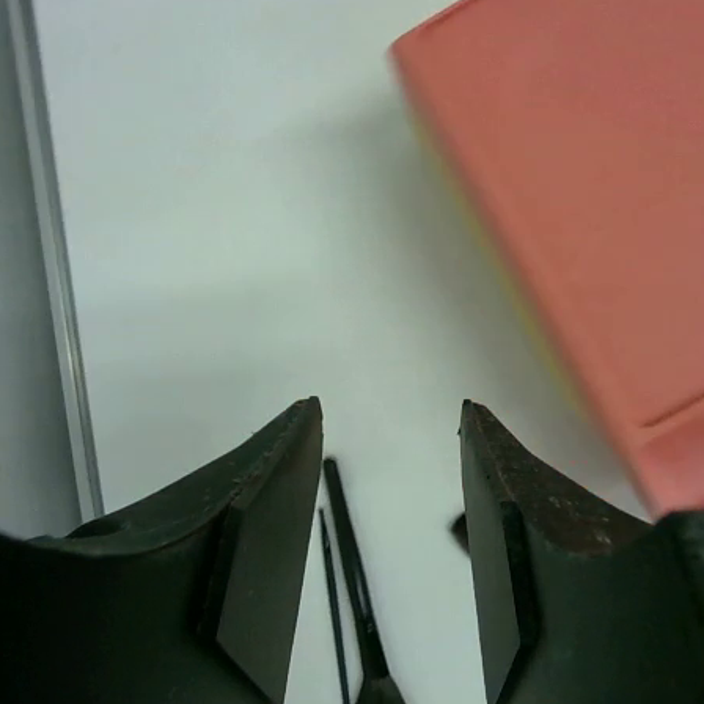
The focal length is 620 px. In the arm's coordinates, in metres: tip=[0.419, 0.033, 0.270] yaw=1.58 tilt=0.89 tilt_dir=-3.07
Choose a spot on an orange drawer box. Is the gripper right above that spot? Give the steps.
Orange drawer box: at (695, 225)
Spot straight below the gripper: (439, 369)
Offset right in the image ≈ 0.115 m
Offset up in the image ≈ 0.064 m
Image right, in the arm's axes = (cos(yaw), sin(yaw)) = (cos(1.58), sin(1.58)) = (-0.009, 1.000)
Image up, in the arm's axes = (-sin(yaw), cos(yaw)) = (-1.000, -0.009)
Move = offset right * image right + offset up * image up = 0.115 * (-0.009, 1.000) + 0.064 * (-1.000, -0.009) = (-0.065, 0.114) m
Target = tip + move = (0.419, 0.033) + (-0.065, 0.114) = (0.354, 0.147) m
Length of the move = sqrt((-0.065)^2 + 0.114^2) = 0.131 m
Lined up (within 0.02 m)? 0.131 >= 0.02, so no
